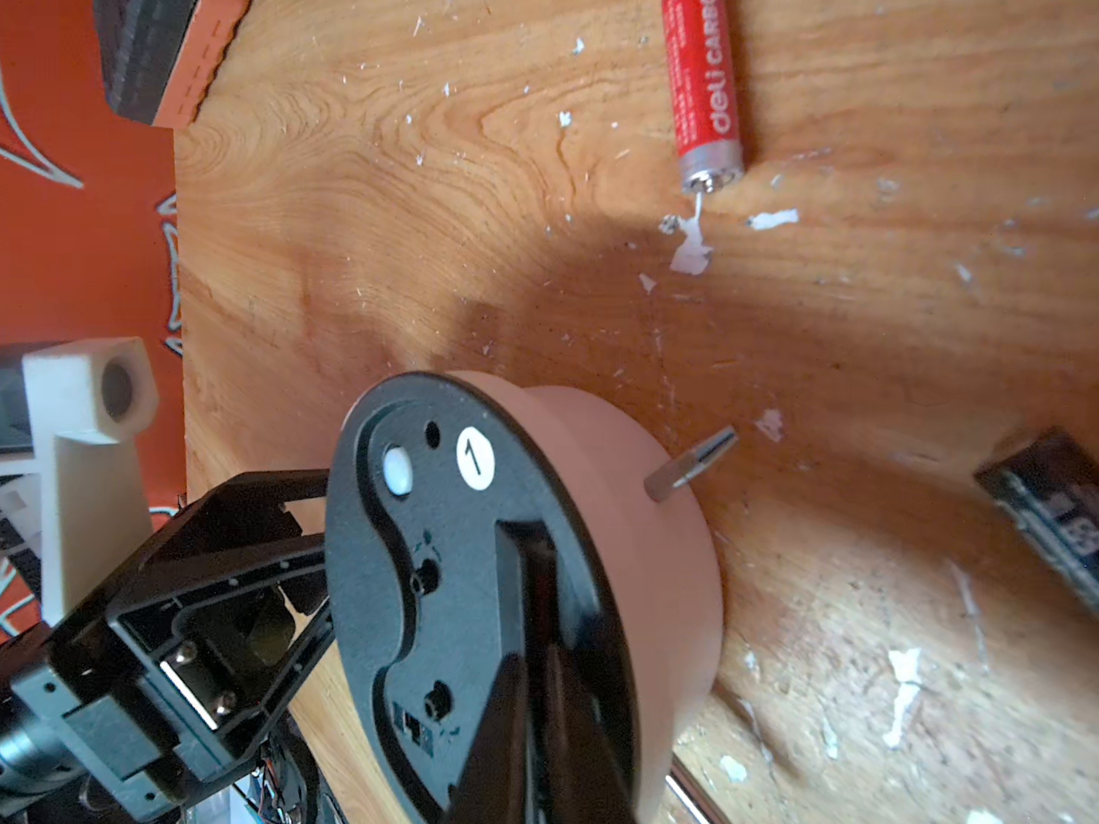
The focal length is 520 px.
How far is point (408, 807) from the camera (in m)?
0.139
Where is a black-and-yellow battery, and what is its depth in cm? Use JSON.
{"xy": [1052, 490], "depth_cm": 7.8}
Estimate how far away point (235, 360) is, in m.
0.412
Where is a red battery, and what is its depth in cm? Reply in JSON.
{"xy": [696, 25], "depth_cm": 11.3}
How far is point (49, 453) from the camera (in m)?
0.165
